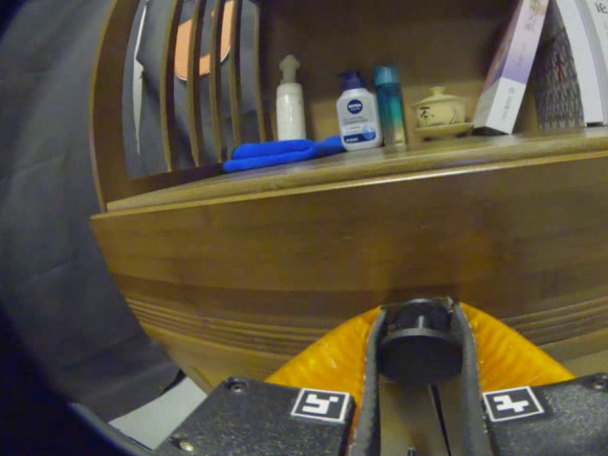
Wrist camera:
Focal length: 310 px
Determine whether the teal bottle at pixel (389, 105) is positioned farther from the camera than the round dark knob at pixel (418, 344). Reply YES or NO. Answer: YES
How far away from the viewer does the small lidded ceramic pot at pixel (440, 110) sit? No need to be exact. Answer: 0.34 m from the camera.
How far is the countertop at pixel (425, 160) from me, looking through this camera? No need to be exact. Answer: Somewhere near 0.12 m.
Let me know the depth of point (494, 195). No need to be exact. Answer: Depth: 0.11 m.
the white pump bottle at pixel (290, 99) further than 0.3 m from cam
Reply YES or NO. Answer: YES
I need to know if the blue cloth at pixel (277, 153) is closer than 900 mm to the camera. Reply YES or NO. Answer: YES
